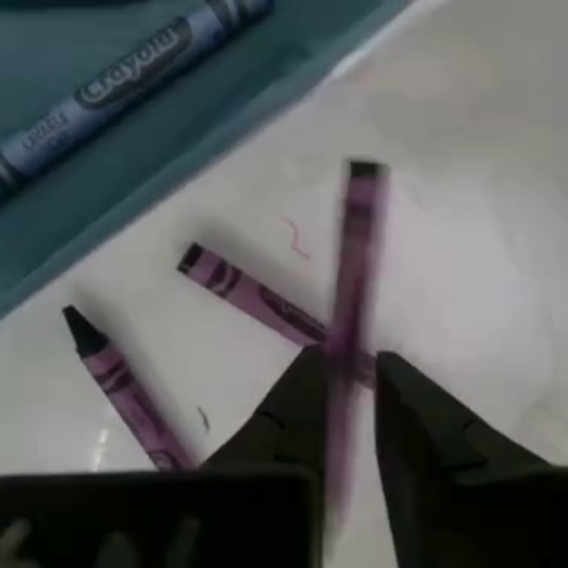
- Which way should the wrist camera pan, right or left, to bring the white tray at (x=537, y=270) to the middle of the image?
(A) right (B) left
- A
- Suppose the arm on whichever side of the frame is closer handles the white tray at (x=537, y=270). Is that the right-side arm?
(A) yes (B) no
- A
